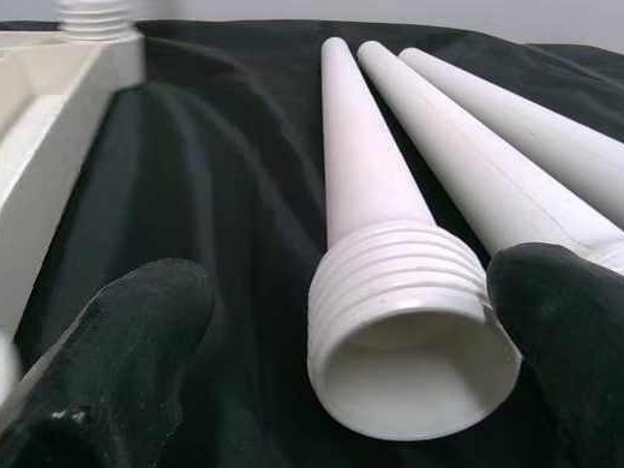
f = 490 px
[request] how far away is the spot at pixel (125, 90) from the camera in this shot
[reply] It's roughly 0.34 meters from the lens.
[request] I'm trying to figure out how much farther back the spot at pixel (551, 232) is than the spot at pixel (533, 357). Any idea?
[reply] Around 0.06 meters, I think.
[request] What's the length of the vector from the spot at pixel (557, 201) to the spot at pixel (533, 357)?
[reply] It comes to 0.10 meters.
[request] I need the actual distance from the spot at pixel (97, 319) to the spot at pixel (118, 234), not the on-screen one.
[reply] My estimate is 0.13 meters.
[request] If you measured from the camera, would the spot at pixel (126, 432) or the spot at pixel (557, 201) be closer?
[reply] It looks like the spot at pixel (126, 432) is nearer.
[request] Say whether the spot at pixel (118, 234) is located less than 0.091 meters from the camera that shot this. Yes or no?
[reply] No.
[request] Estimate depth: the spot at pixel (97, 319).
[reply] Around 0.07 meters.
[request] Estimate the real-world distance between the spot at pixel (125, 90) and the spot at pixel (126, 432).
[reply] ~0.32 meters
